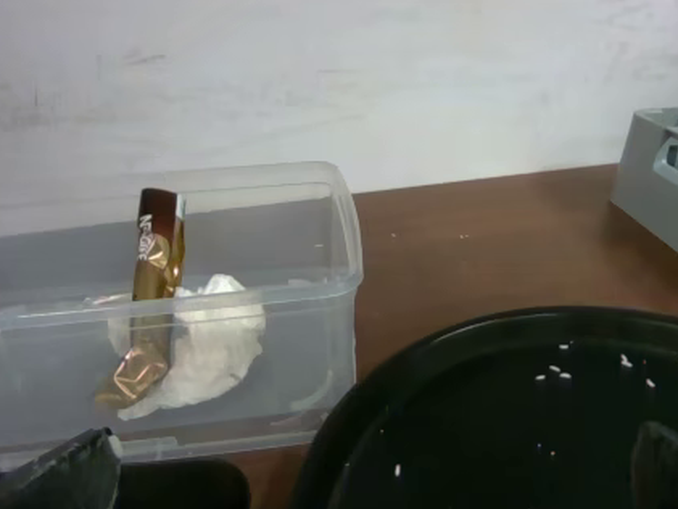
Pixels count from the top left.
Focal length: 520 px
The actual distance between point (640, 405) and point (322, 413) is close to twenty centimetres.
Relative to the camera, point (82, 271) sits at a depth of forty-five centimetres.
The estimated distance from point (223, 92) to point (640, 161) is forty-five centimetres.
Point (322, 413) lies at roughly thirty-one centimetres from the camera.
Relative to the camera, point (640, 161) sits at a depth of fifty-three centimetres.
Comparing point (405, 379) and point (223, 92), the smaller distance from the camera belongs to point (405, 379).
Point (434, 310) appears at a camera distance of forty-two centimetres.
